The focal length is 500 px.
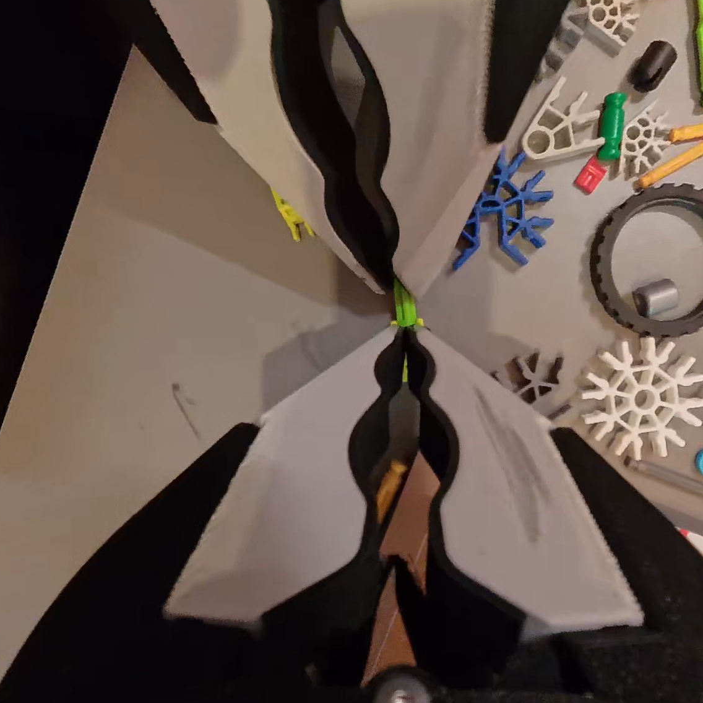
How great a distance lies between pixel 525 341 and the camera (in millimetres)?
153

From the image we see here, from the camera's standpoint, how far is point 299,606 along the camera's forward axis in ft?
0.210

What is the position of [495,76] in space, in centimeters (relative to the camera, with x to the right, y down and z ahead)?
(2.4, -4.4, 8.2)

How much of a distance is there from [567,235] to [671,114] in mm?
46

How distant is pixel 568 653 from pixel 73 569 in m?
0.175

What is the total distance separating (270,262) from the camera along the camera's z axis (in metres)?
0.164

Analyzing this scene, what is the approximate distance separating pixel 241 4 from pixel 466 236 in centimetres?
8.2

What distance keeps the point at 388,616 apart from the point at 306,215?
120 mm

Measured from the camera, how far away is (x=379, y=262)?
0.471 feet

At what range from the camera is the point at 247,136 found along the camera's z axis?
114mm

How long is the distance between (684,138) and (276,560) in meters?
0.160

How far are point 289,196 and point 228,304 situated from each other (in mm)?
53

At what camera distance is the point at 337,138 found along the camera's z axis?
119 millimetres

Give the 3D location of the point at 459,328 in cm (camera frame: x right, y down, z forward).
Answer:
(3.6, -0.7, 15.6)

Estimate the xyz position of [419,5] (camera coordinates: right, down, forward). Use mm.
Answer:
(11, -52, 79)

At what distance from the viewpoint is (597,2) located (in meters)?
0.146

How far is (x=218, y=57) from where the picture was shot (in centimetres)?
10.1

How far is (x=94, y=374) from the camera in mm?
174
